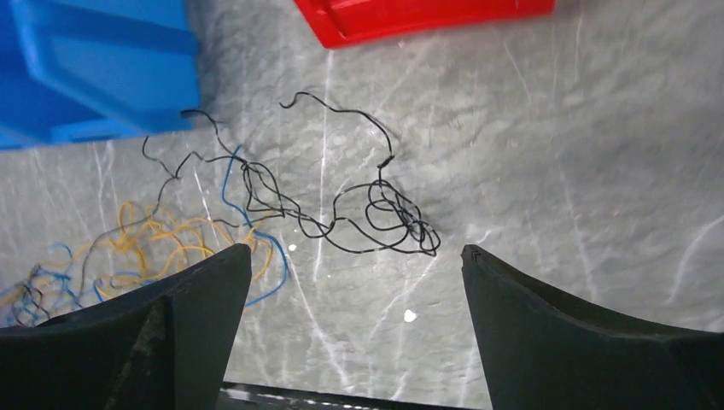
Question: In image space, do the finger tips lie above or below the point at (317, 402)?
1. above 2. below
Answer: 1

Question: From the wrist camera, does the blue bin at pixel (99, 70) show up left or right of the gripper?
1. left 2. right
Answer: 1

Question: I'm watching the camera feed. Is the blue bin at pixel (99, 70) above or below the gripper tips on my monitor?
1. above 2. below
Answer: 1

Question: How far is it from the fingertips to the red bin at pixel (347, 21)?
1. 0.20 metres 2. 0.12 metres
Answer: 2

